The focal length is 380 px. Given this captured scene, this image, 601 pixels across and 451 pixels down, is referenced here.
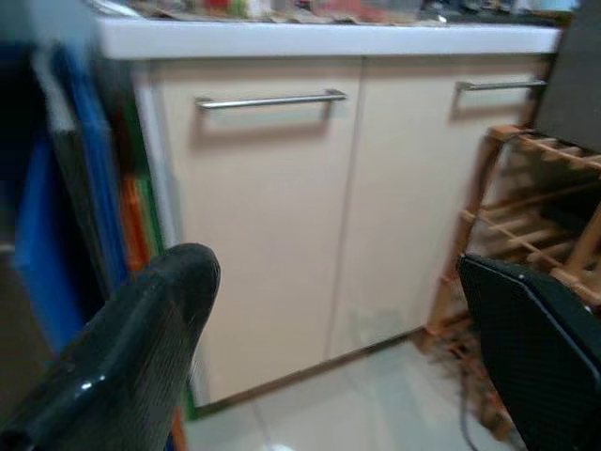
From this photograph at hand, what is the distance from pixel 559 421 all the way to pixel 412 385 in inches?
37.90

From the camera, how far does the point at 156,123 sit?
0.47 meters

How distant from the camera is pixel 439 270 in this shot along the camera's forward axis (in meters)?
0.84

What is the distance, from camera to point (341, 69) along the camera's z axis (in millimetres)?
528

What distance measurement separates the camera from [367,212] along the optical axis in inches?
26.68

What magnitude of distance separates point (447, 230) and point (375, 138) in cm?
28.8

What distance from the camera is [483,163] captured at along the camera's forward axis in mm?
724

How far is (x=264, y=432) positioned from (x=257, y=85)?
0.72 meters

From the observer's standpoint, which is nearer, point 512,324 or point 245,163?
point 512,324

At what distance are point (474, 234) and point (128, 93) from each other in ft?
2.28

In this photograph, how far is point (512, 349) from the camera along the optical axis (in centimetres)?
7.8

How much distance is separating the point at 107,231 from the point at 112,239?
0.43 inches

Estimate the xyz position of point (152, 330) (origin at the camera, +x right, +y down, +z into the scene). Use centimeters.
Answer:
(-2.5, 1.7, 6.5)

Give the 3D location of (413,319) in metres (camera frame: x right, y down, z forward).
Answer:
(0.267, 0.215, 0.905)

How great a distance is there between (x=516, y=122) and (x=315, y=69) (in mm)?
421

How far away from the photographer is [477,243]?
819 mm

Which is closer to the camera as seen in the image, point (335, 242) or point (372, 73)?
point (372, 73)

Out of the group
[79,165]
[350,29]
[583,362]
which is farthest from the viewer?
[350,29]

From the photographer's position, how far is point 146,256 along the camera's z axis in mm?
535

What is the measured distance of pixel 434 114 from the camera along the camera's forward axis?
0.63 meters

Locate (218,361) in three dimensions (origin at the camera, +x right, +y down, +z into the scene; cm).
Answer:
(-15.9, 25.2, 73.0)

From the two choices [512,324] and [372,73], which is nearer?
[512,324]

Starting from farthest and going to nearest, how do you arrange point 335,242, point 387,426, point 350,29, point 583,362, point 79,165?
point 387,426 > point 335,242 > point 350,29 > point 79,165 > point 583,362
